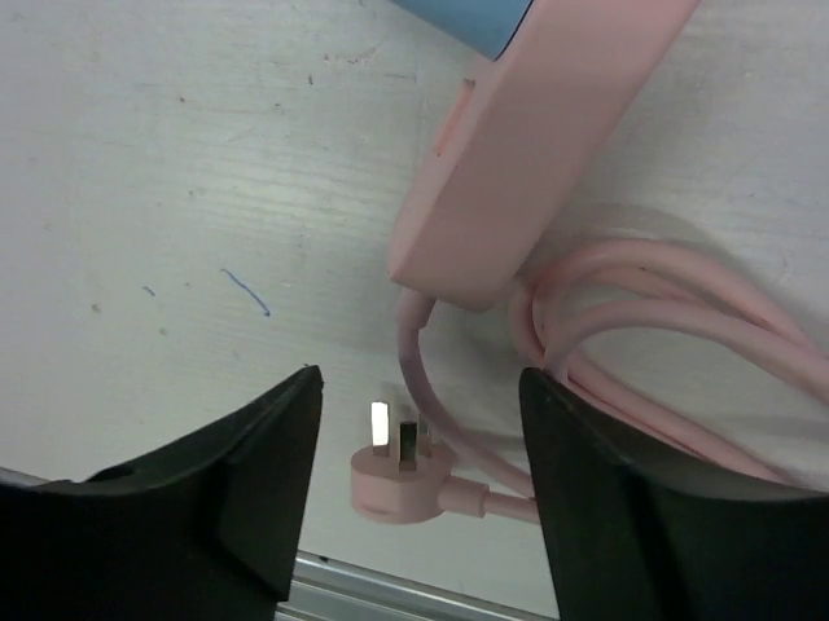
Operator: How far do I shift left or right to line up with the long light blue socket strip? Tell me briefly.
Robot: I'd say 0.5 inches right.
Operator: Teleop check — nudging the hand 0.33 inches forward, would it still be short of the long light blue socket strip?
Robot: yes
